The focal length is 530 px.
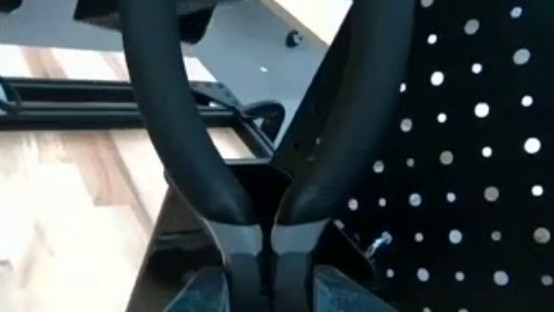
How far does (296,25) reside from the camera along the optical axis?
4.317 feet

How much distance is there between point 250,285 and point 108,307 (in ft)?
1.08

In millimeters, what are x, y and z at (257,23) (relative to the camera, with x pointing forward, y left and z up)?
(3553, 142, 868)

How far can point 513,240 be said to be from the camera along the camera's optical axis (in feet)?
0.77

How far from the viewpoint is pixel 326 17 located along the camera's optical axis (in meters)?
1.42

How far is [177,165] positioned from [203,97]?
604 millimetres

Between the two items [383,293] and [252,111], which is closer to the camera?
[383,293]

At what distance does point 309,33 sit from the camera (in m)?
1.28

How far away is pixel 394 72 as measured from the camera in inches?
4.06

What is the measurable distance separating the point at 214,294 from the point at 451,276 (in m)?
0.19

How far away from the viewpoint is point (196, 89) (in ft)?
2.29

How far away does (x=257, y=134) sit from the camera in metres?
0.68

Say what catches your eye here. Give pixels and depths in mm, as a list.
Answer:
- black pliers [358,110]: 102 mm

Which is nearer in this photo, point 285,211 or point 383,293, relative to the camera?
point 285,211

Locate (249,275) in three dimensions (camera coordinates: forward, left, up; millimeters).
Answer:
(103, 6, -24)

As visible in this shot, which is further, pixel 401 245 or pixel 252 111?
pixel 252 111

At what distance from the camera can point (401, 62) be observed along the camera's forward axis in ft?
0.34

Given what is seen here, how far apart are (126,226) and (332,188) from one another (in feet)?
1.33
